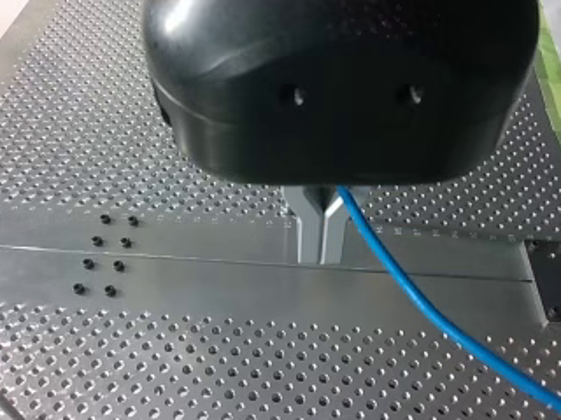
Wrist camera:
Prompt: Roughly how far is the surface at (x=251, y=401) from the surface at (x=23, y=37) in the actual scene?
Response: The distance separating the surface at (x=251, y=401) and the surface at (x=23, y=37) is roughly 0.668 m.

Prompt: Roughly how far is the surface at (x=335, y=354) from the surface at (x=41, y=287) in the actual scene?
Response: The distance separating the surface at (x=335, y=354) and the surface at (x=41, y=287) is roughly 0.290 m.

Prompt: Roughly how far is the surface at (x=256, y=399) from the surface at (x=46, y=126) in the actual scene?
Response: The distance separating the surface at (x=256, y=399) and the surface at (x=46, y=126) is roughly 0.448 m.

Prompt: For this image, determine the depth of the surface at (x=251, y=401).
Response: Along the camera's viewing axis, the surface at (x=251, y=401) is 0.445 m out.

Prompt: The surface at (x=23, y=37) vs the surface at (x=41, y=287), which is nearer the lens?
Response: Between the surface at (x=41, y=287) and the surface at (x=23, y=37), the nearer to the camera turns out to be the surface at (x=41, y=287).

